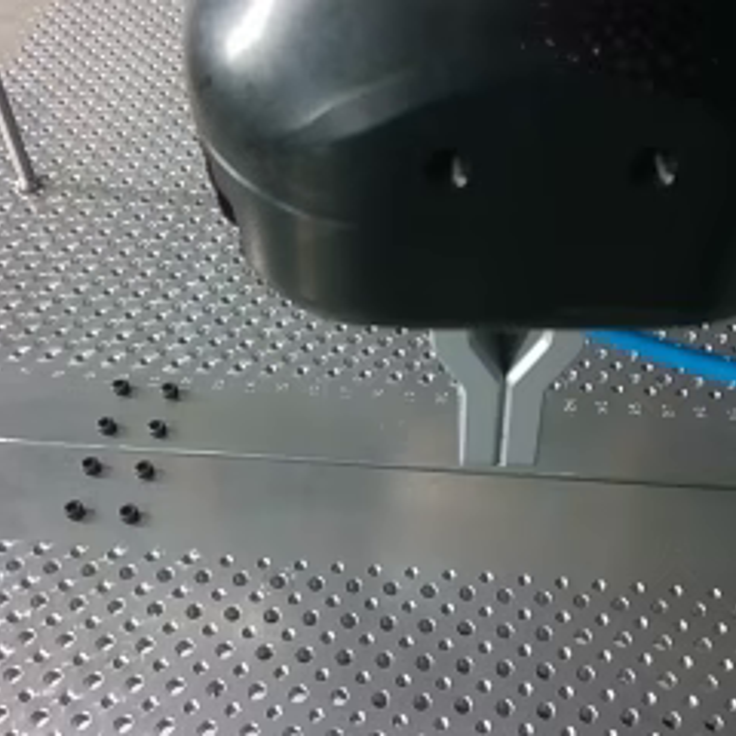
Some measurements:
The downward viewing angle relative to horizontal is 48°.
